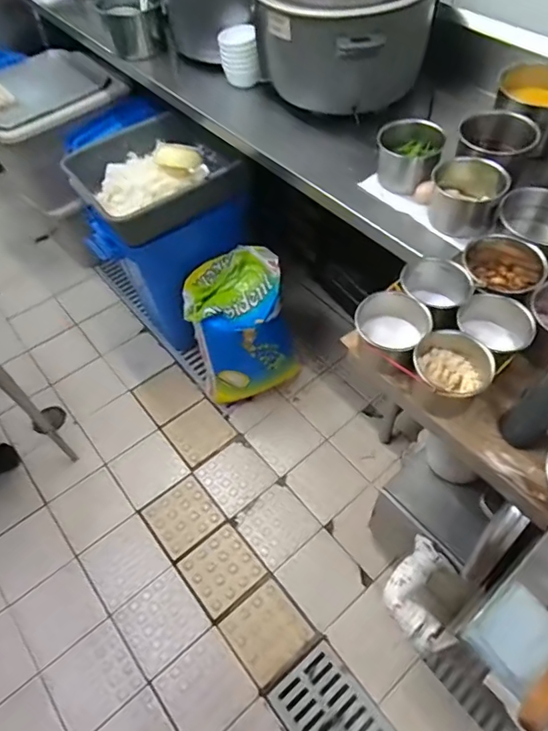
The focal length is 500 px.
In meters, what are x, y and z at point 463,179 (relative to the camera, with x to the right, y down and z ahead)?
(0.363, -0.356, 0.936)

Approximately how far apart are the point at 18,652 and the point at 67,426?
664mm

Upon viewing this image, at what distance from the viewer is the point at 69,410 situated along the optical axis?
5.816 feet

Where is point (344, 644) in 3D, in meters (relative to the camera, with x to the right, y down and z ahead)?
(0.186, 0.734, 1.319)

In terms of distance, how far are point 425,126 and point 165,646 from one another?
1.412 m

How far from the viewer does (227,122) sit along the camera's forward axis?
128.7 centimetres

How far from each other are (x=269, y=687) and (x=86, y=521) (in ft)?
2.338

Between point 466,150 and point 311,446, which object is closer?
point 466,150

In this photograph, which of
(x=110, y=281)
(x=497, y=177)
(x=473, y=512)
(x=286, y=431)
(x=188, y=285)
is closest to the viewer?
(x=497, y=177)

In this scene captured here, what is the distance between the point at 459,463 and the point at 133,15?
1.430 m

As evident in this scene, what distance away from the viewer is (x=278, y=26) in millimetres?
1016

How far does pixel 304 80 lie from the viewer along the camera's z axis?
108.0cm

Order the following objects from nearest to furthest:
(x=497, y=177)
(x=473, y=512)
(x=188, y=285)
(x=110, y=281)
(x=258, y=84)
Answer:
(x=497, y=177) < (x=473, y=512) < (x=258, y=84) < (x=188, y=285) < (x=110, y=281)

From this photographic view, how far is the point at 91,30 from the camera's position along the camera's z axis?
1416mm

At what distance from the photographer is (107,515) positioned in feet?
5.080

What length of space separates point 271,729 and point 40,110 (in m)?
1.977

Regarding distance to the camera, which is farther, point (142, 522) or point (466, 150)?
point (142, 522)

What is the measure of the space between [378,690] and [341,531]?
15.82 inches

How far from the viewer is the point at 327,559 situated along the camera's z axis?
1.449 metres

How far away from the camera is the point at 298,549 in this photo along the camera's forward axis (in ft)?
4.848

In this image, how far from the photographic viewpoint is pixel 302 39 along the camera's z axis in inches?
40.67

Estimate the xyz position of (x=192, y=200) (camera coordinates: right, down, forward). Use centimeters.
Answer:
(-22.3, -45.2, 135.4)

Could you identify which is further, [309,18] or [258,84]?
[258,84]
